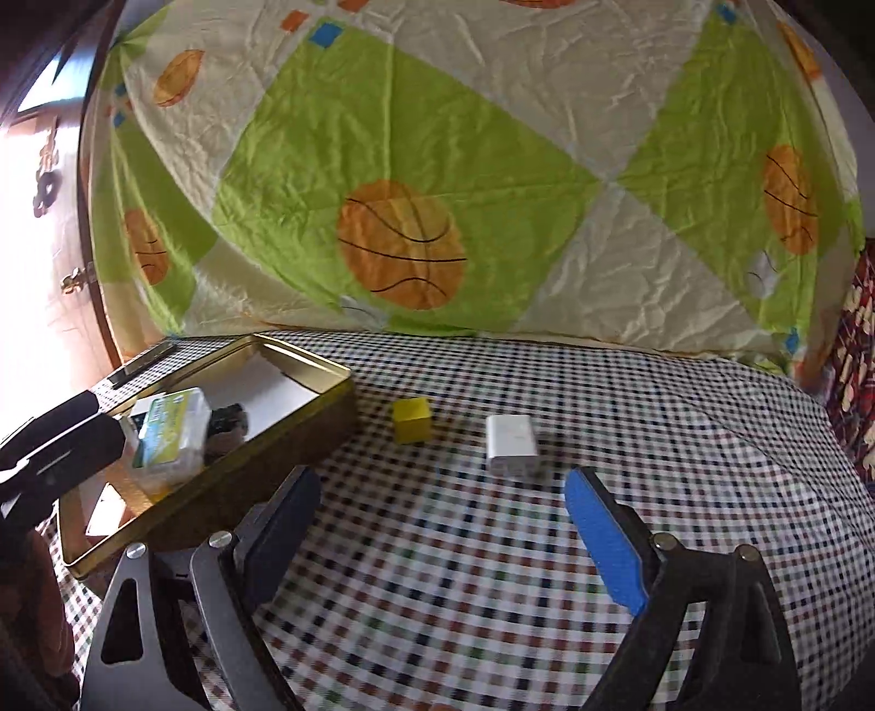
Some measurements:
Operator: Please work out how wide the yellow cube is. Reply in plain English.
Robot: The width across the yellow cube works out to 3.1 centimeters.
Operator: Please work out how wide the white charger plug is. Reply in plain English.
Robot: The width across the white charger plug works out to 3.6 centimeters.
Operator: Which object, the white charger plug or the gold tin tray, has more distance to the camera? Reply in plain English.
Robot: Looking at the white charger plug and the gold tin tray, the one further back is the gold tin tray.
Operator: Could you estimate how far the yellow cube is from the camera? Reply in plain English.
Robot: In this image, the depth of the yellow cube is roughly 25.8 centimeters.
